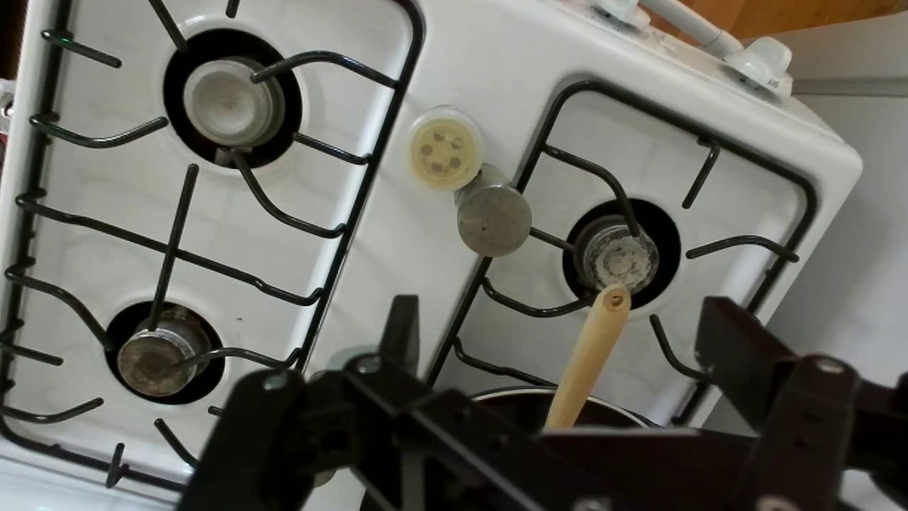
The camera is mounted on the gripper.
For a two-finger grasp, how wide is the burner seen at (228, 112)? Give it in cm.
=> 9.9 cm
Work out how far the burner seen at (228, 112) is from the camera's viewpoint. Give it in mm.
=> 379 mm
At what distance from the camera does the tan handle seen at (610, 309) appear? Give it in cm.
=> 30.1 cm
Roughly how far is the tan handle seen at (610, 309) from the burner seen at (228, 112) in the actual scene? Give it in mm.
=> 299 mm
